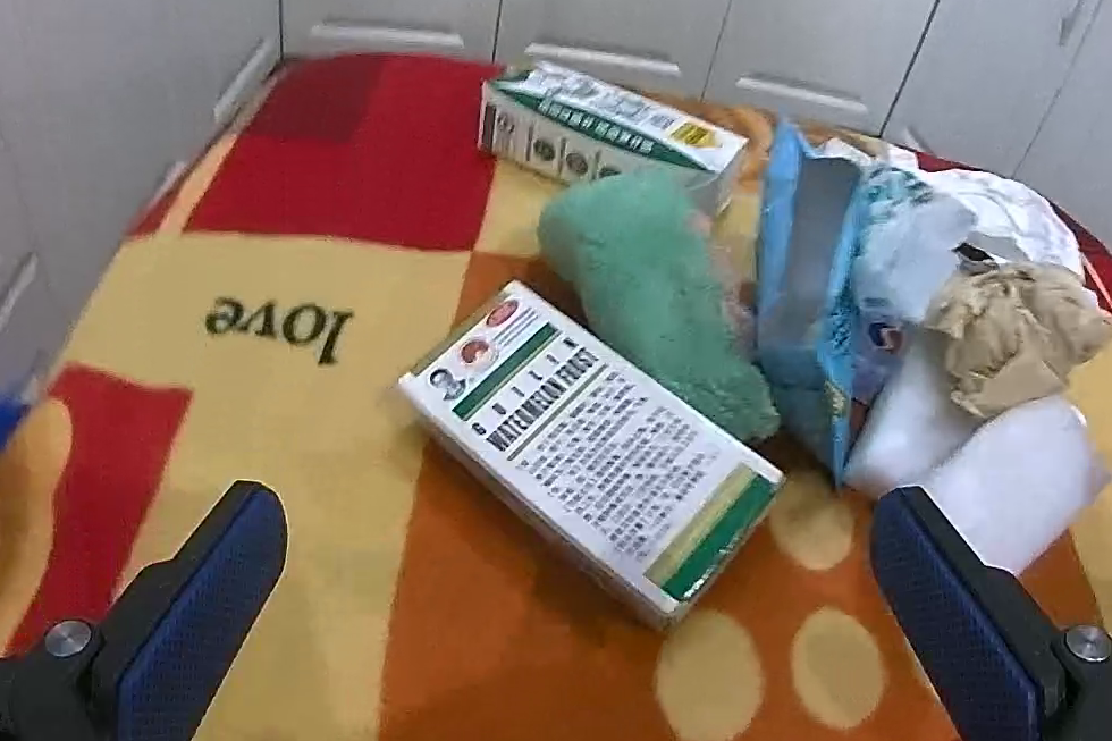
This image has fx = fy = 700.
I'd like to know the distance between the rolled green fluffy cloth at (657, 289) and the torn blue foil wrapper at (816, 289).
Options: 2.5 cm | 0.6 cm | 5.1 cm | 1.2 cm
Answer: 5.1 cm
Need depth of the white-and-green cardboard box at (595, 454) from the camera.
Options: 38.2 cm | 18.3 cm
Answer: 18.3 cm
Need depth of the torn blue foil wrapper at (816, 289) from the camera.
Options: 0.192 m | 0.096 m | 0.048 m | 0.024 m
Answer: 0.192 m
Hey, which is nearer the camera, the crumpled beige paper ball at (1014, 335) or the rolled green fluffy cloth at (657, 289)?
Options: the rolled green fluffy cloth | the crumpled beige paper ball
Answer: the crumpled beige paper ball
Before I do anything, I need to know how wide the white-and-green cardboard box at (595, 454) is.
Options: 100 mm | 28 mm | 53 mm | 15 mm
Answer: 53 mm
